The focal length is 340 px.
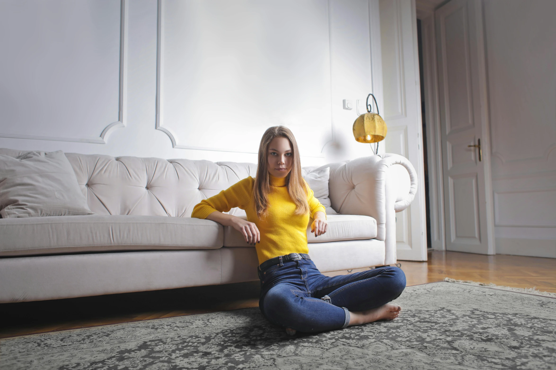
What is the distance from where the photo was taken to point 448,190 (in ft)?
12.2

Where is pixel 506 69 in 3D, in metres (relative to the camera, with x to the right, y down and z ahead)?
(2.18, -1.10, 3.26)

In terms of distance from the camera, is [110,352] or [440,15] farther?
[440,15]

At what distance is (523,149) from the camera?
311 centimetres

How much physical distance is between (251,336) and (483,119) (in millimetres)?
3337

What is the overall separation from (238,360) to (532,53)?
364 cm

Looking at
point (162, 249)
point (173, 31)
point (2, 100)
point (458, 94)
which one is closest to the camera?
point (162, 249)

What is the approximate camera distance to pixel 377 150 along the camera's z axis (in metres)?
3.25

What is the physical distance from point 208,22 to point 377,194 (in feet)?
5.82

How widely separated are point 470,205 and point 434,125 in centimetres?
99

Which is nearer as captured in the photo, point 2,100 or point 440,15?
point 2,100

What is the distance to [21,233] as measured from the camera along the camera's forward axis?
3.51 ft

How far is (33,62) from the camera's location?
1961 millimetres

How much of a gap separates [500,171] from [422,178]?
857 millimetres

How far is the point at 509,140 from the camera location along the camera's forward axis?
322 cm

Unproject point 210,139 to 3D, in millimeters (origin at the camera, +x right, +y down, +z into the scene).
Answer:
(-485, -324, 2445)

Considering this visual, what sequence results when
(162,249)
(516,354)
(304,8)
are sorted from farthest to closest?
(304,8), (162,249), (516,354)

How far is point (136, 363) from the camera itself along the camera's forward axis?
780 mm

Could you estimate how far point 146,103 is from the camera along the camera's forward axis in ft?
7.39

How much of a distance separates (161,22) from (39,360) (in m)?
2.18

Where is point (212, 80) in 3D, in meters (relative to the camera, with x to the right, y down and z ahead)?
(-0.48, -0.76, 2.49)

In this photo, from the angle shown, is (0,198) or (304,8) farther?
(304,8)

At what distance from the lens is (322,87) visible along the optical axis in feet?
9.88
